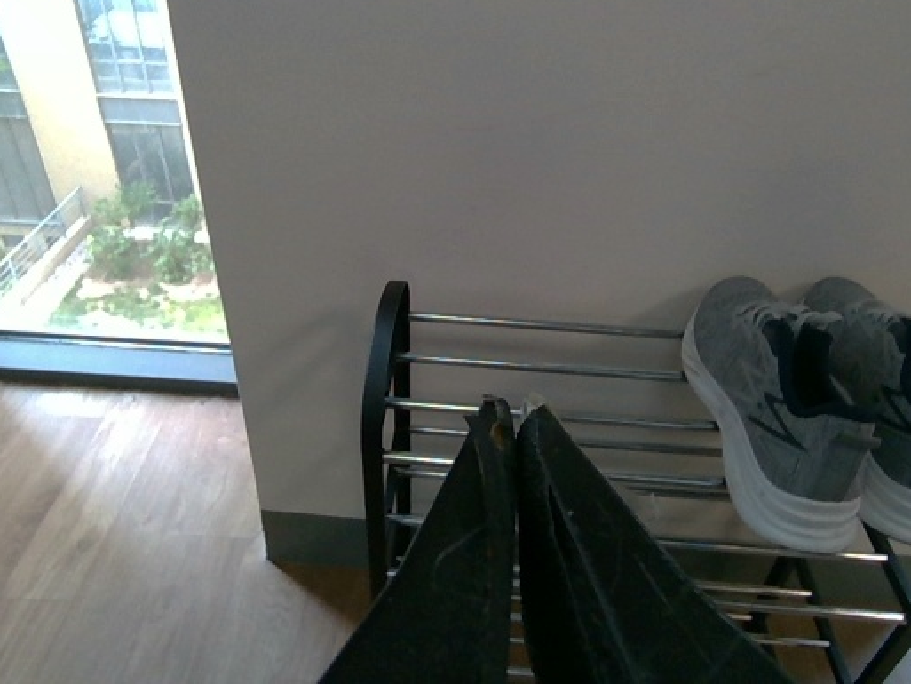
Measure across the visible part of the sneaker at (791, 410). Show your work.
Physical size ≈ 8.7 cm
Endpoints: (723, 436), (844, 392)
Size in pixels = √((844 − 723)² + (436 − 392)²) = 129 px
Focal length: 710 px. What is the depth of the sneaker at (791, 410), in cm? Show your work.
Distance = focal length × physical size / size in pixels = 710 × 8.7 / 129 = 47.9 cm
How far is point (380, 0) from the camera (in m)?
0.538
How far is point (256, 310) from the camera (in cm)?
71.1
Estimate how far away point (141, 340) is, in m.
1.341
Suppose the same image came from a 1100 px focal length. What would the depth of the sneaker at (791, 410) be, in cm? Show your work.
Distance = focal length × physical size / size in pixels = 1100 × 8.7 / 129 = 74.2 cm
